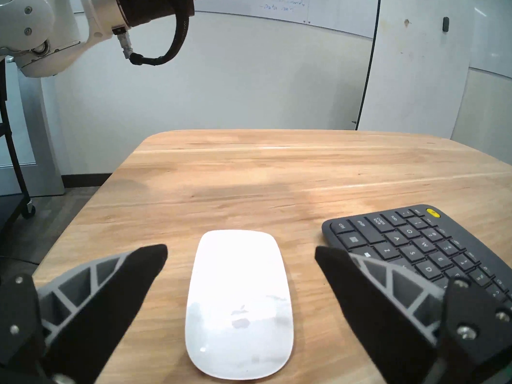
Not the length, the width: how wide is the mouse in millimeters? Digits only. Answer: 59
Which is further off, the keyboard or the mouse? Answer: keyboard
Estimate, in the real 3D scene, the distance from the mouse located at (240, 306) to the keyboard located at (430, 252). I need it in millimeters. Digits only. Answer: 154
